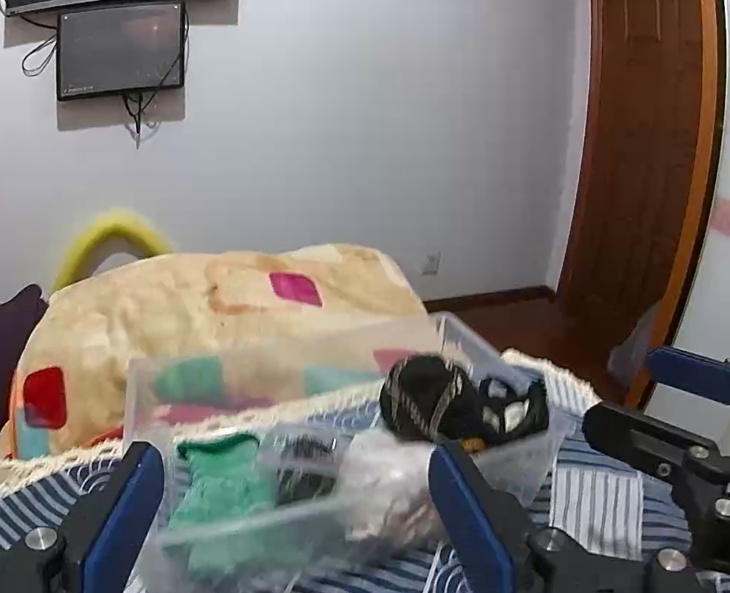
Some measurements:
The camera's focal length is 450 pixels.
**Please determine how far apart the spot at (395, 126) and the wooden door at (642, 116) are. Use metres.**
1.18

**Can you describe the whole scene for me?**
A clear plastic bin holding a green cloth item, some black items and a whitish bundle sits on a blue patterned cover with a cream fringe. Dark gripper fingers with blue pads are at the bottom and right of the view. Behind the bin are a cream blanket with colourful patches, a pale wall with a dark screen on it, and a brown wooden door.

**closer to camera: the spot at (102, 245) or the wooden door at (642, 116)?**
spot at (102, 245)

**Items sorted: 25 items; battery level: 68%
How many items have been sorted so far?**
So far, 25 items have been sorted.

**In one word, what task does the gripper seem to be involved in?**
Tidying

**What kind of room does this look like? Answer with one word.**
Bedroom

